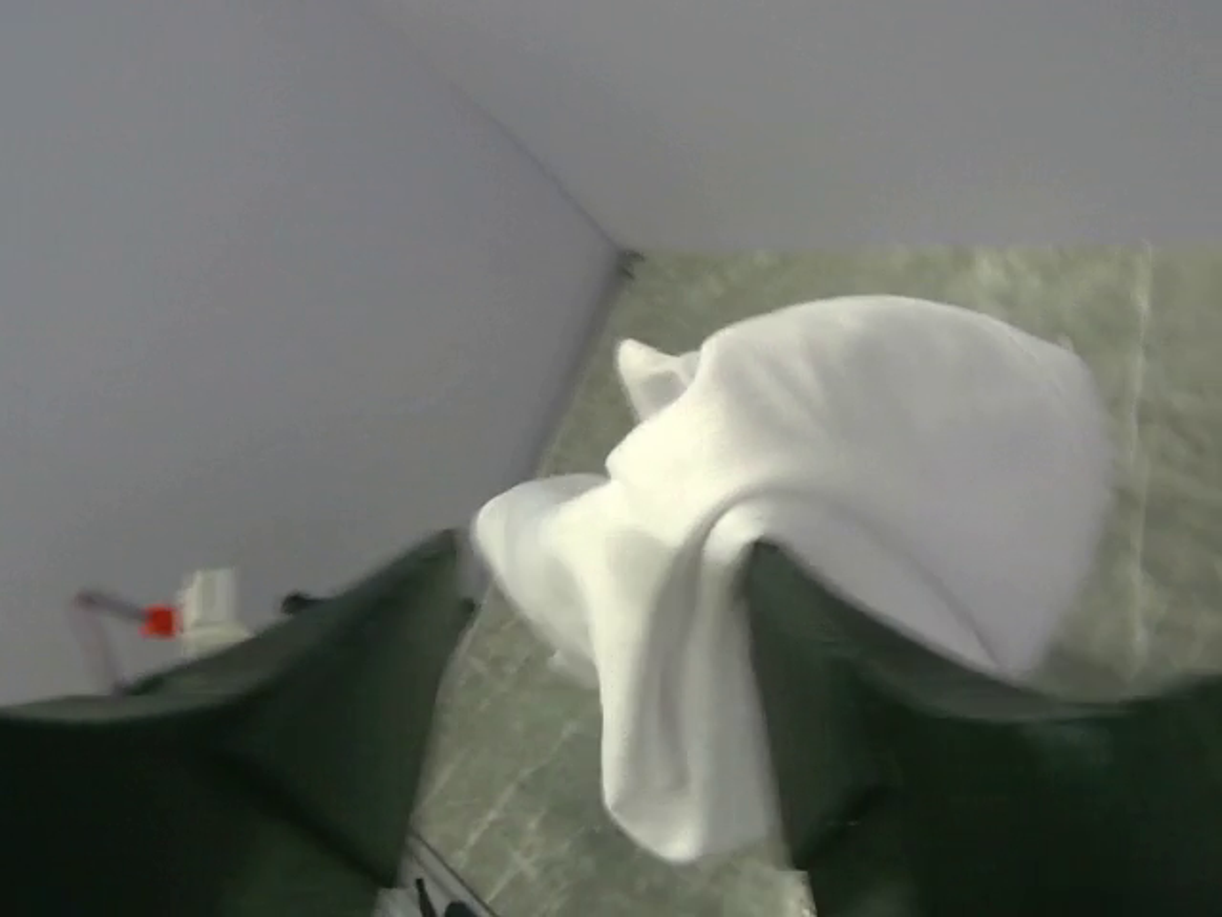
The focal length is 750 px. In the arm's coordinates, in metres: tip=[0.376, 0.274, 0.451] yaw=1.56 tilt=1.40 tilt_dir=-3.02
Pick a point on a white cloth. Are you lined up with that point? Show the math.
White cloth: at (913, 444)
Spot straight below the gripper: (620, 557)
Gap right in the image ~ 0.054 m
Gap up in the image ~ 0.023 m
Image right, in the arm's axes = (cos(yaw), sin(yaw)) = (cos(1.56), sin(1.56)) = (0.011, 1.000)
Image up, in the arm's axes = (-sin(yaw), cos(yaw)) = (-1.000, 0.011)
Move = gap right * image right + gap up * image up = 0.054 * (0.011, 1.000) + 0.023 * (-1.000, 0.011) = (-0.022, 0.054) m
New position = tip + move = (0.376, 0.274) + (-0.022, 0.054) = (0.354, 0.328) m
Distance to move = sqrt((-0.022)**2 + 0.054**2) = 0.058 m
Lined up (within 0.02 m)? 0.058 >= 0.02, so no
